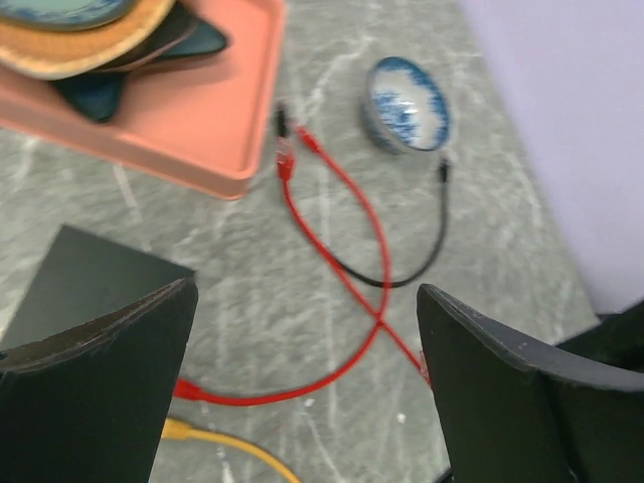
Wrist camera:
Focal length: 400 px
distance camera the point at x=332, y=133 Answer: 45.0 centimeters.
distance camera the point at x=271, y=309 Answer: 36.0 centimeters.
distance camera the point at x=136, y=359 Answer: 10.4 centimeters.
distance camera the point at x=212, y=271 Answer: 34.2 centimeters.
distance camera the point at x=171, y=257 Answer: 32.9 centimeters.
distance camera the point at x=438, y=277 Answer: 47.3 centimeters.
